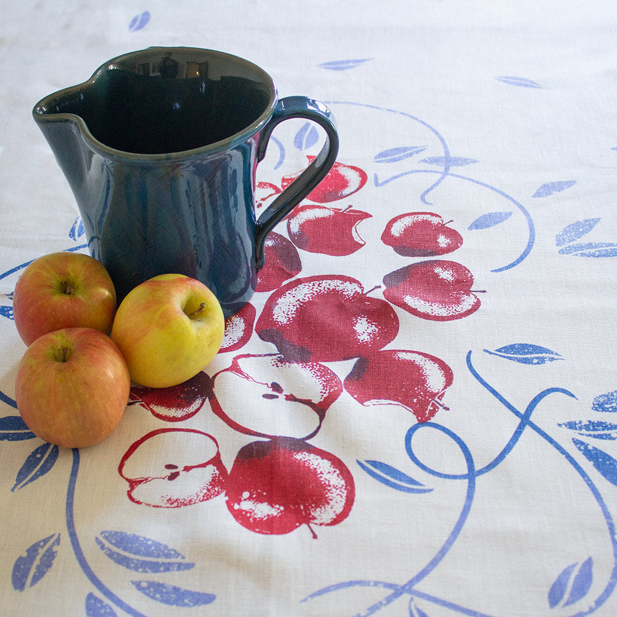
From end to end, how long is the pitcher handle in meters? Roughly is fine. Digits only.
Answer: 0.12
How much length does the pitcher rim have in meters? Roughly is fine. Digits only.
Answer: 0.14
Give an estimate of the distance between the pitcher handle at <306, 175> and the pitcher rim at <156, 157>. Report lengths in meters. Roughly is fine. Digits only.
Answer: 0.12
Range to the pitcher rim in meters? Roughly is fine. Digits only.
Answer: 0.51
